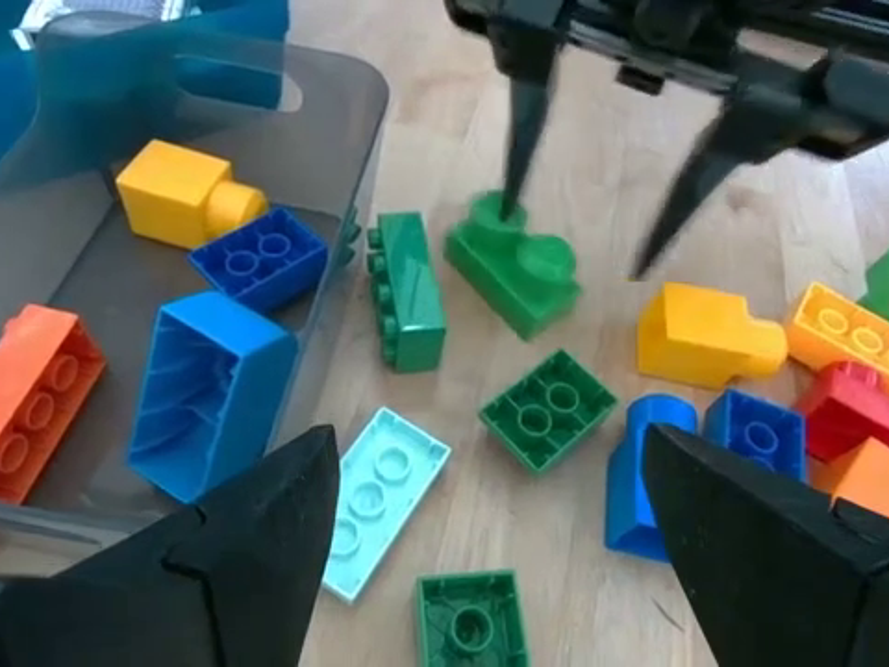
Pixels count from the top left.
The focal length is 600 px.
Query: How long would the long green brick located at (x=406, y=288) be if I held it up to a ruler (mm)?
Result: 70
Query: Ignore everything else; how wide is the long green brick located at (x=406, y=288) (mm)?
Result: 27
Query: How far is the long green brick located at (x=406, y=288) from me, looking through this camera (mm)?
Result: 244
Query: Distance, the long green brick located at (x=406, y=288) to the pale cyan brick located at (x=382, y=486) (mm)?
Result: 79
